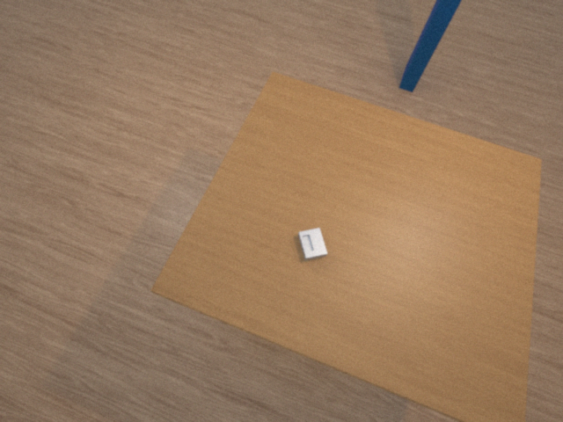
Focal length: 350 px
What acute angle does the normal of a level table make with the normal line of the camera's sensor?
26 degrees.
